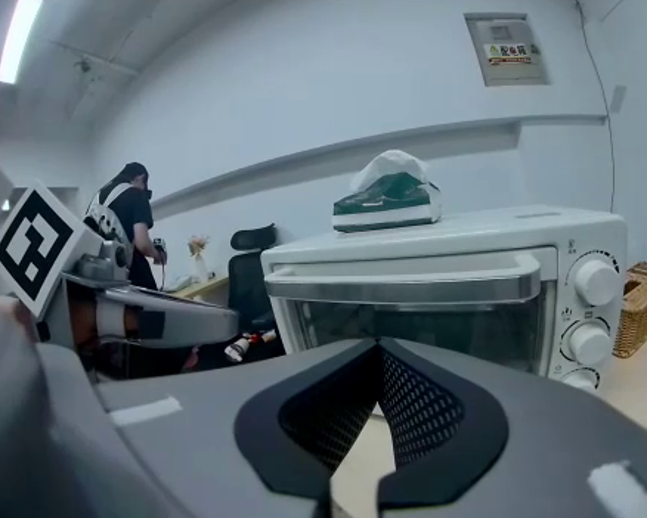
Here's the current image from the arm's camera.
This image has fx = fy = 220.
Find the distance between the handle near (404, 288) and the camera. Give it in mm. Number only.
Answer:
169
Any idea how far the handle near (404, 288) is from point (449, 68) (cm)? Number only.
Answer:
138.6
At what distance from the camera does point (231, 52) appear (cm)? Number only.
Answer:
130.2
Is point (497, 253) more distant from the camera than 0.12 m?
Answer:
yes
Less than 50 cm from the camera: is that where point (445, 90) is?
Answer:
no
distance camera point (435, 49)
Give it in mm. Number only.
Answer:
826
